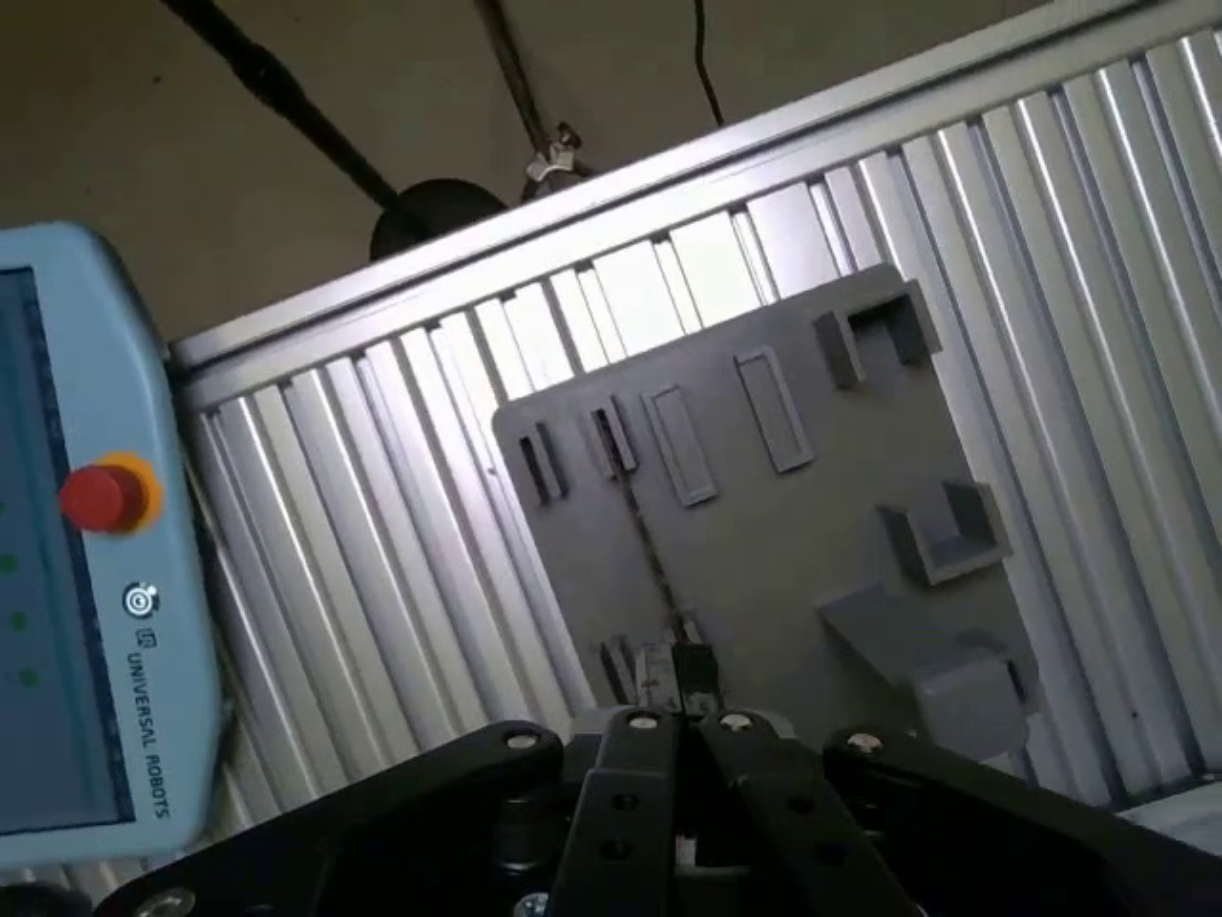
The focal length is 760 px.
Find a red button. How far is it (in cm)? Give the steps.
Location: (100, 499)
Edges: (98, 532), (107, 464)
Span in the image = √((107 − 98)² + (532 − 464)²) = 69 px
Real span ≈ 2.9 cm
Distance from the camera = focal length × real span ÷ span in the image = 760 × 2.9 ÷ 69 = 31.9 cm
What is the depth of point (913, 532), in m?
0.322
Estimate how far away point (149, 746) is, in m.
0.346
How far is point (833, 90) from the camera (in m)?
0.357
